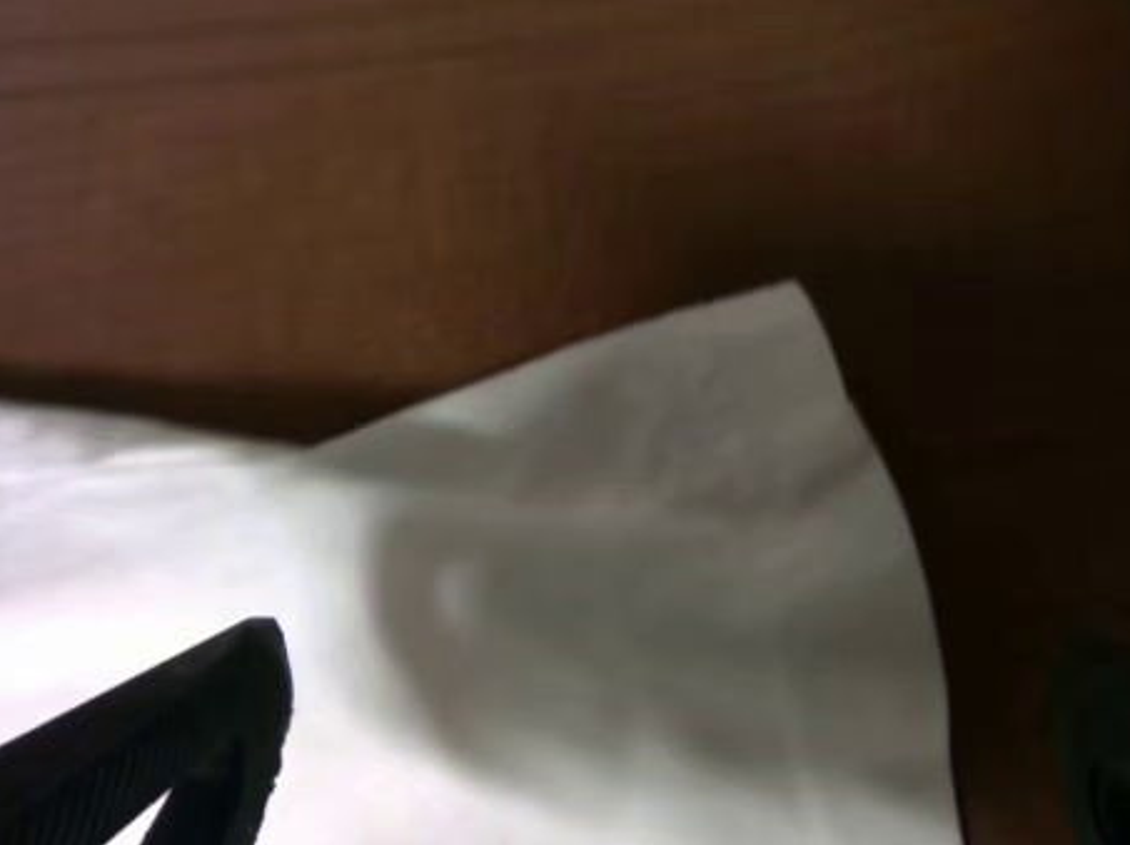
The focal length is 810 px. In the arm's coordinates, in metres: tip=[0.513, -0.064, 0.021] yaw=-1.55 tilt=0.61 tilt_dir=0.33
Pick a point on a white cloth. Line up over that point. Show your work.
White cloth: at (582, 572)
Going straight down, the gripper lands at: (702, 655)
Offset right in the image ≈ -0.019 m
Offset up in the image ≈ 0.012 m
Image right, in the arm's axes = (cos(yaw), sin(yaw)) = (cos(-1.55), sin(-1.55)) = (0.021, -1.000)
Image up, in the arm's axes = (-sin(yaw), cos(yaw)) = (1.000, 0.021)
Move = offset right × image right + offset up × image up = -0.019 × (0.021, -1.000) + 0.012 × (1.000, 0.021) = (0.012, 0.019) m
New position = tip + move = (0.513, -0.064) + (0.012, 0.019) = (0.525, -0.045) m
Distance to move = √(0.012² + 0.019²) = 0.022 m
Lined up before moving (within 0.02 m)? 0.022 ≥ 0.02, so no
